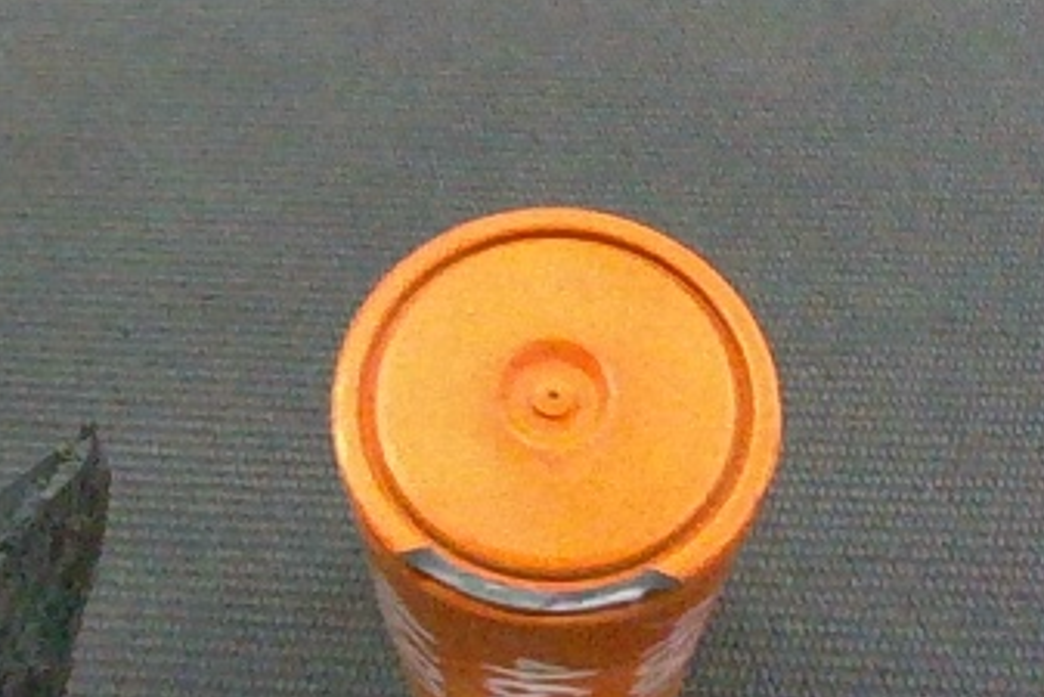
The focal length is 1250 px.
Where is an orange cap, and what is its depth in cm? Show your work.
Location: (552, 401)
Opposite edges: (336, 398), (776, 398)
Size in pixels = 776 - 336 = 440 px
Physical size ≈ 4.4 cm
Depth = focal length × physical size / size in pixels = 1250 × 4.4 / 440 = 12.5 cm
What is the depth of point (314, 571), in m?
0.197
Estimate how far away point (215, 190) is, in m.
0.245
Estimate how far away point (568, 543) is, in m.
0.114
